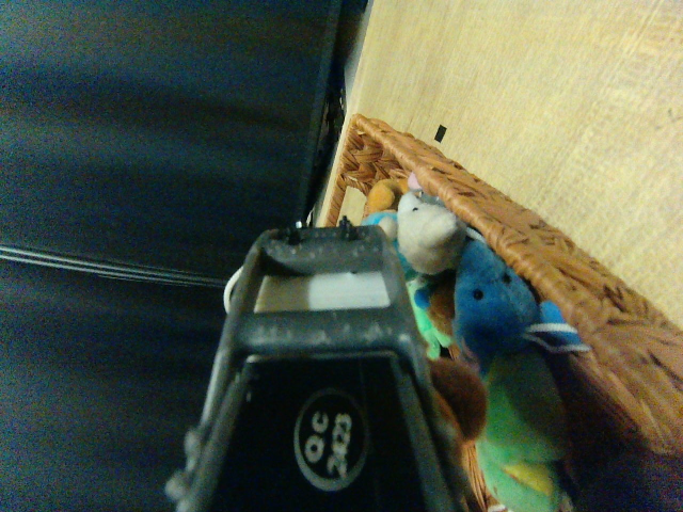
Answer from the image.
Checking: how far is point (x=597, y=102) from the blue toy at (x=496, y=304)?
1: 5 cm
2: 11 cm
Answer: 2
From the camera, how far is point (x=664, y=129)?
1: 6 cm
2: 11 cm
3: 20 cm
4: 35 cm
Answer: 2
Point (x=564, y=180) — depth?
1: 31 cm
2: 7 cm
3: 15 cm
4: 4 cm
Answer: 3
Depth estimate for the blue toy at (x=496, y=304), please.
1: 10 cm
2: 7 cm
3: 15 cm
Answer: 1
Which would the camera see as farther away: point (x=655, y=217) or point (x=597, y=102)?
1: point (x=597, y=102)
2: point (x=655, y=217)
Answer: 1
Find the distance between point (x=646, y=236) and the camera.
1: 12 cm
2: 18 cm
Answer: 1
